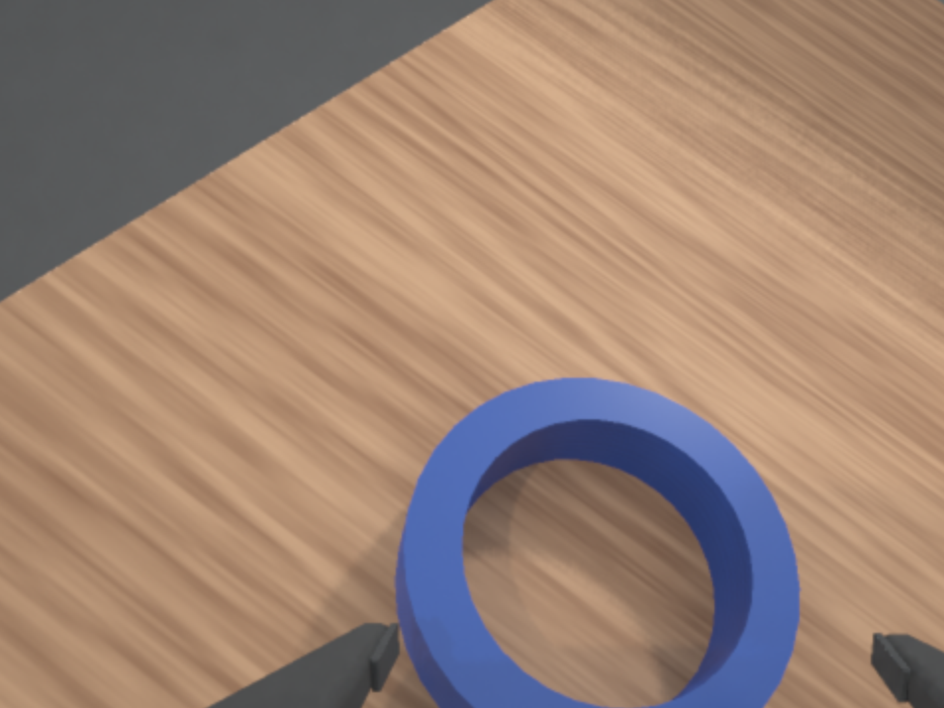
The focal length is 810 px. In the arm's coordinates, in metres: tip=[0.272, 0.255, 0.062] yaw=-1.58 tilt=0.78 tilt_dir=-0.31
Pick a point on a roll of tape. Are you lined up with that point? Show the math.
Roll of tape: at (683, 481)
Spot straight below the gripper: (569, 694)
Gap right in the picture: about 0.029 m
Gap up in the picture: about 0.059 m
Picture right, in the arm's axes = (cos(yaw), sin(yaw)) = (cos(-1.58), sin(-1.58)) = (-0.009, -1.000)
Picture up, in the arm's axes = (-sin(yaw), cos(yaw)) = (1.000, -0.009)
Move = gap right * picture right + gap up * picture up = 0.029 * (-0.009, -1.000) + 0.059 * (1.000, -0.009) = (0.059, -0.030) m
Target = tip + move = (0.272, 0.255) + (0.059, -0.030) = (0.331, 0.225) m
Distance to move = sqrt(0.059^2 + (-0.030)^2) = 0.066 m
Lined up (within 0.02 m)? 0.066 >= 0.02, so no
